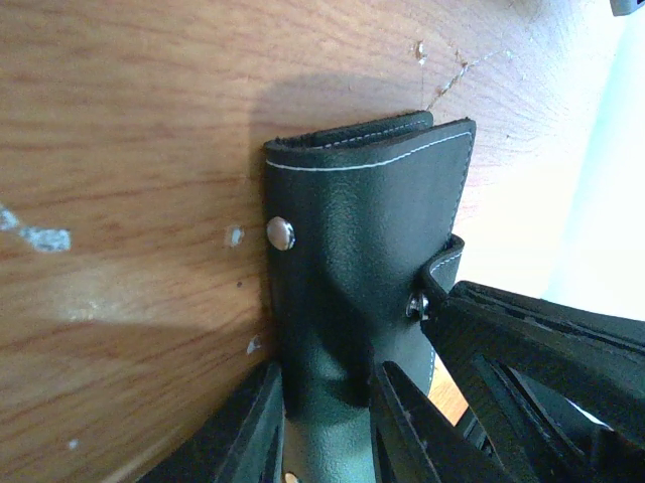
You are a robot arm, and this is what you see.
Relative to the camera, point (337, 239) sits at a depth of 0.075 m.
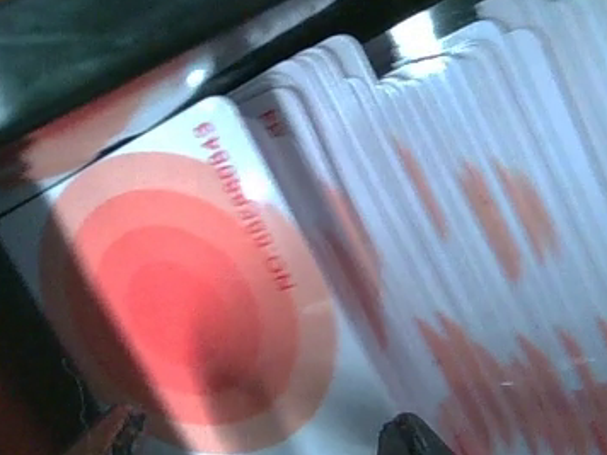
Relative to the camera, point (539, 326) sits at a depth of 0.106 m.
